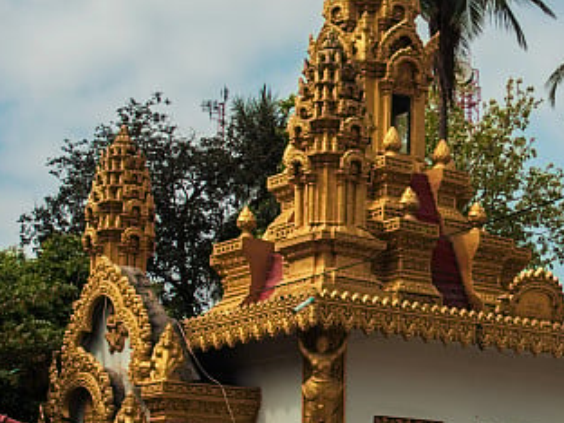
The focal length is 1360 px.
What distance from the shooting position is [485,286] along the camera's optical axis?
1436 cm

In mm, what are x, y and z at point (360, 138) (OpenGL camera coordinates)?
(705, 651, -12258)

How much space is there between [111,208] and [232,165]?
18.7 meters

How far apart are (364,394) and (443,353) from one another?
40.3 inches

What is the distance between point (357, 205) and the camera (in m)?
12.1

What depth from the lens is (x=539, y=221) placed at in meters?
31.9

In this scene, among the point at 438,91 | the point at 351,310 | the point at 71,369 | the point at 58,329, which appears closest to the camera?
the point at 351,310

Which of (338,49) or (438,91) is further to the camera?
(438,91)

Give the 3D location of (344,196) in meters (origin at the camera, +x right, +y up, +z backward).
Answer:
(0.55, 0.13, -12.04)

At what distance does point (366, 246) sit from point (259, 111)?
2246 cm

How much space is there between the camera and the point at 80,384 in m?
13.2

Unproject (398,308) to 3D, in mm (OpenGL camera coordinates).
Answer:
(978, -810, -11390)

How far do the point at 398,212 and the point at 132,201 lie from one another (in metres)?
2.75

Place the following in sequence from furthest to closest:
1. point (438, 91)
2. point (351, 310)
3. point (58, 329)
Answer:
point (438, 91), point (58, 329), point (351, 310)

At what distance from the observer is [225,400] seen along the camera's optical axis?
12.1m

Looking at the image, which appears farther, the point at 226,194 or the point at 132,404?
the point at 226,194

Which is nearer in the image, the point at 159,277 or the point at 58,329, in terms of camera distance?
the point at 58,329

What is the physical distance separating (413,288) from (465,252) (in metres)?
1.33

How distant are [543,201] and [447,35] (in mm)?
4360

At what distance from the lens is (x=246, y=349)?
1259 centimetres

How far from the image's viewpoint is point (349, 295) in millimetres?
11201

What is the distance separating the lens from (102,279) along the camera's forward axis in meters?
13.4

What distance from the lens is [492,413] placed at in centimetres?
1255
